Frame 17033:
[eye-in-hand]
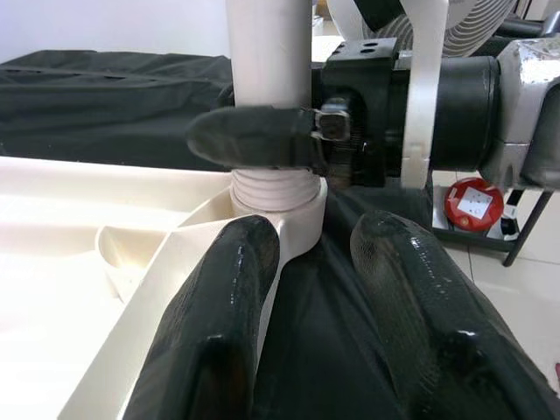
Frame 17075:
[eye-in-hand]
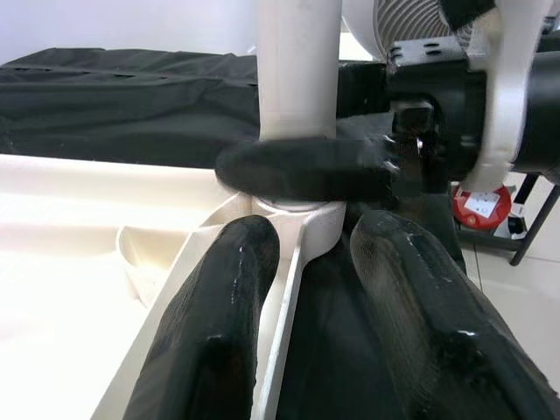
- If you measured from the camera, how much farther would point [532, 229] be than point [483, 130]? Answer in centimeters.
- roughly 88.4cm
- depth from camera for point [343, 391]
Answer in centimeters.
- roughly 16.0cm
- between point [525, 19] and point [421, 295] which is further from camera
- point [525, 19]
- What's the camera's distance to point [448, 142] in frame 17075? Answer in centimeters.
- roughly 12.4cm
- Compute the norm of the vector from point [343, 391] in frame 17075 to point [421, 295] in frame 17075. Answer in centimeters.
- roughly 11.9cm
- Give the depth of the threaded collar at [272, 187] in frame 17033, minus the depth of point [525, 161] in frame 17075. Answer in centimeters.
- 5.8cm
